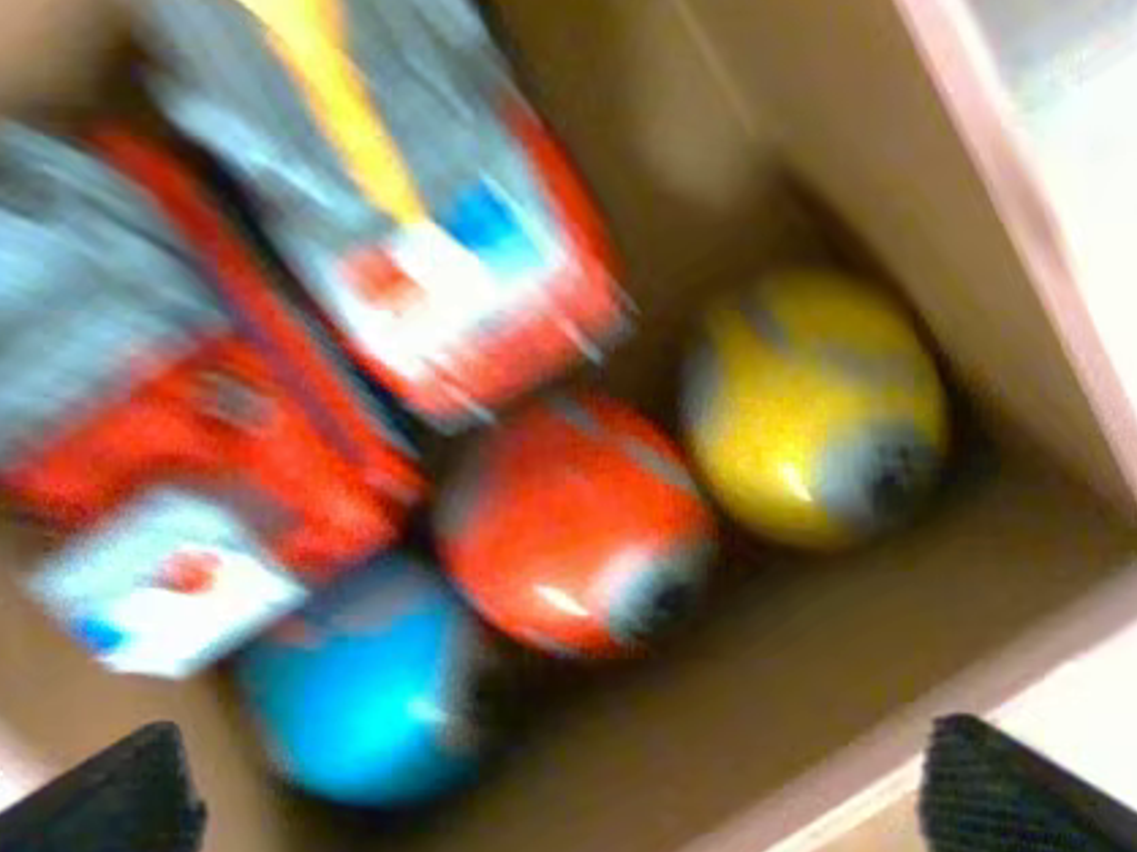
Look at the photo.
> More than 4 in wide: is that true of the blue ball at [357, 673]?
No
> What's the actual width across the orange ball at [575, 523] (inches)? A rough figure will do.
Around 2 in across.
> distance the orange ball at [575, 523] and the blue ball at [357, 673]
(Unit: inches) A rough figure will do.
approx 2 in
